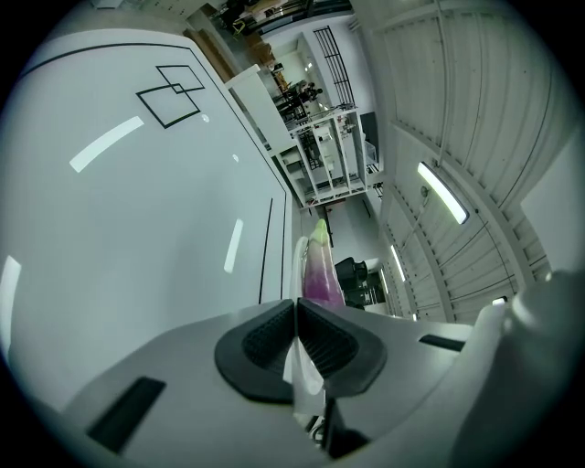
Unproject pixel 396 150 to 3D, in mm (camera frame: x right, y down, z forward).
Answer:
(2410, -1939, 2485)

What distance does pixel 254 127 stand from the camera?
46.2cm

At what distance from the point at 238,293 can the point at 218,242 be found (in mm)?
81

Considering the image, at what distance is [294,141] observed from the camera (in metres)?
0.536

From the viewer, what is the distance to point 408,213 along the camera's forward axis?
2.764 metres

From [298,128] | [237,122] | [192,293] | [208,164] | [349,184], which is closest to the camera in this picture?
[192,293]

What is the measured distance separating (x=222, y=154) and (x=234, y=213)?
0.362 ft

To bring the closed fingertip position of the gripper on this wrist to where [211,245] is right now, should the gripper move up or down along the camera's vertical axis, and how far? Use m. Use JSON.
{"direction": "up", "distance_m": 0.037}

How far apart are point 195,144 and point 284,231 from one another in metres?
0.293

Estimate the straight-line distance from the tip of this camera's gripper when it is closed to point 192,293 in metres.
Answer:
0.122

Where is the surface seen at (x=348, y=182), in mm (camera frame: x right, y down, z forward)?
(1261, -1152, 2881)

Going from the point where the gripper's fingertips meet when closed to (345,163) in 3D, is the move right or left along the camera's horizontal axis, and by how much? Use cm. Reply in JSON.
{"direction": "right", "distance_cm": 106.5}

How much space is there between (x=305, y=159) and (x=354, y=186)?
4.666 feet

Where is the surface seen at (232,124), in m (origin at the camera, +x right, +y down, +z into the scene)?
(-0.134, -0.243, 0.248)

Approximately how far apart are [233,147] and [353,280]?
1791 mm

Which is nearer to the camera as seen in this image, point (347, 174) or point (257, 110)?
point (257, 110)

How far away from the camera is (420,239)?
240.5cm

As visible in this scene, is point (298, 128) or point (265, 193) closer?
point (265, 193)

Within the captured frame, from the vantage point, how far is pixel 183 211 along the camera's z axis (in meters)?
0.139

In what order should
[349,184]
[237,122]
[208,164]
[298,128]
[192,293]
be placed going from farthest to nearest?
[349,184] > [298,128] > [237,122] > [208,164] > [192,293]

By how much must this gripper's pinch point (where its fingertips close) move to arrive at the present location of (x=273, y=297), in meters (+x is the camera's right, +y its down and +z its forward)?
(-0.046, 0.078, 0.156)

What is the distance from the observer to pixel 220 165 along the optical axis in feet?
0.675

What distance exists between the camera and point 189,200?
148mm

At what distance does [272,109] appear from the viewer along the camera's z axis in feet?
1.347

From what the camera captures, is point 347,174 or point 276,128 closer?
point 276,128

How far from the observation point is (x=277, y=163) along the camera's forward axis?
8.503 ft

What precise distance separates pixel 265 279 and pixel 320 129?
8.792ft
